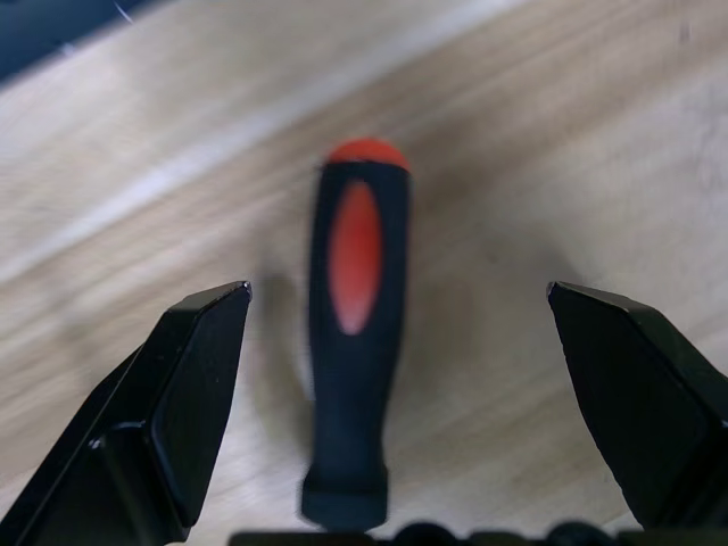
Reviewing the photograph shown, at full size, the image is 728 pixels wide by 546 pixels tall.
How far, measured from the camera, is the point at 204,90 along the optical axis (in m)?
0.125

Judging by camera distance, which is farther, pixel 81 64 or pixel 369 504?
pixel 81 64

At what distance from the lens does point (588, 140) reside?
0.117m

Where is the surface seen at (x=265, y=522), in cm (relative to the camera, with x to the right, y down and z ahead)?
(-2.5, 6.5, 11.6)

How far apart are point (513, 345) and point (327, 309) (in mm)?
49

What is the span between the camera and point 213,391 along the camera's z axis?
3.14 inches

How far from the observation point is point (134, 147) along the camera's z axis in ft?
0.411

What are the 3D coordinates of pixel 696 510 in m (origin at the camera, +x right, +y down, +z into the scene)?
(0.048, 0.034, 0.063)

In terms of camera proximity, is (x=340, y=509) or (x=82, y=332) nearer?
(x=340, y=509)

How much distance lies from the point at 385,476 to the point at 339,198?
2.60 inches

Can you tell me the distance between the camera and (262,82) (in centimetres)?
12.4

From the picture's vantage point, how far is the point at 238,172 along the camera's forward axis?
0.124m

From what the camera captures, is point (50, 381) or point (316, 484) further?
point (50, 381)

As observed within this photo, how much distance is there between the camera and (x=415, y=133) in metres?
0.121

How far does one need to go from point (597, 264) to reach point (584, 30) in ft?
0.210

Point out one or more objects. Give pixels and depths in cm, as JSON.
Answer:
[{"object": "screwdriver", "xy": [349, 331], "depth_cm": 10.2}]

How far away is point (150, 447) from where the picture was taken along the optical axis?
0.061m

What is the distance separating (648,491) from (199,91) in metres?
0.137
